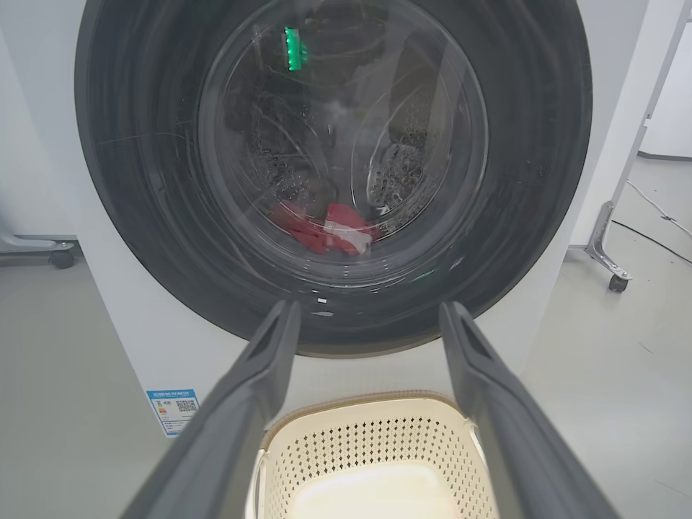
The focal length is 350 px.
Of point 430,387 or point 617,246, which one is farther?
point 617,246

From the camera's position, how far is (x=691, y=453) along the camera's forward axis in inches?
21.19

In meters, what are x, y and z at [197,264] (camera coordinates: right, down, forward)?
(-0.152, 0.006, 0.374)

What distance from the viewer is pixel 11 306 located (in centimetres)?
86.0

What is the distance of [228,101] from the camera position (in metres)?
0.34

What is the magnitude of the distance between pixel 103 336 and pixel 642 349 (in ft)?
3.99

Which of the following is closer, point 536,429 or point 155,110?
point 536,429

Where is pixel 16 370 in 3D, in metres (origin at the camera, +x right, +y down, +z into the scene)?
(-0.631, 0.213, 0.696)

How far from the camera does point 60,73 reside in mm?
298

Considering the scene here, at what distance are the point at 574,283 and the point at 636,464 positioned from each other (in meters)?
0.57

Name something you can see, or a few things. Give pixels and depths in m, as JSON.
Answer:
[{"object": "washing machine", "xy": [124, 339], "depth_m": 0.451}]

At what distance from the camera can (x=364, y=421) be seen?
0.48 m

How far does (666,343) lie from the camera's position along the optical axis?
770 millimetres

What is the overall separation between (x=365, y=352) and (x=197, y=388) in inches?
9.71

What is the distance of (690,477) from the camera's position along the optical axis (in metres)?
0.50

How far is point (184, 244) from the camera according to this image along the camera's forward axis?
1.193ft

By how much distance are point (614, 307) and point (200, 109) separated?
1.07 meters

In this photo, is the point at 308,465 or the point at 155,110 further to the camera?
the point at 308,465
